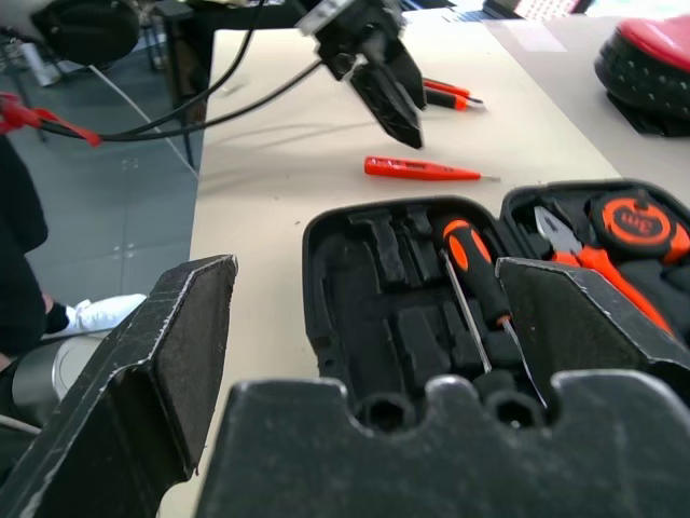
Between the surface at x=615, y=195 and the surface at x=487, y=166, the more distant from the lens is the surface at x=487, y=166.
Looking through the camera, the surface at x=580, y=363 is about 7.2 centimetres away.
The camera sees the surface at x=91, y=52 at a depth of 29.2 centimetres.
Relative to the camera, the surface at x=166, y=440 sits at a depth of 6.4 centimetres.
